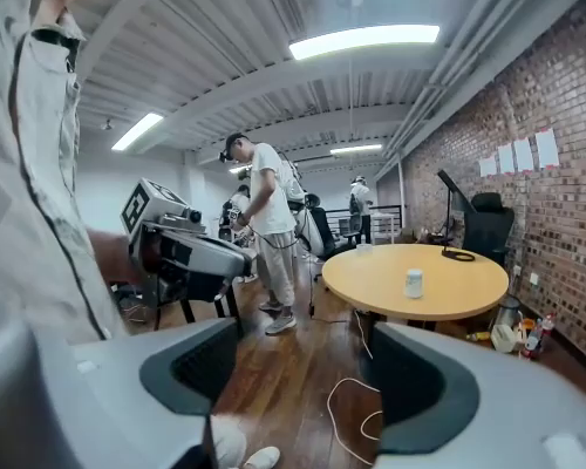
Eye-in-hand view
Prompt: please estimate depth for the spot at pixel x=258, y=256
Response: About 150cm.

Prompt: Find the distance between the spot at pixel x=314, y=293 and the spot at pixel x=442, y=142.
Response: About 317cm.

Prompt: Need depth of the spot at pixel x=348, y=383 from the camera.
Response: About 88cm.

Prompt: Now find how far the spot at pixel x=210, y=285 is from the spot at pixel x=436, y=161.
Response: About 376cm.

Prompt: How much farther from the viewer is the spot at pixel x=442, y=142 than the spot at pixel x=210, y=285?
Response: About 195cm.

Prompt: what depth is the spot at pixel x=428, y=113 at
Response: About 217cm.

Prompt: how far away is the spot at pixel x=436, y=161 from the camera in this shot
Response: About 247cm.

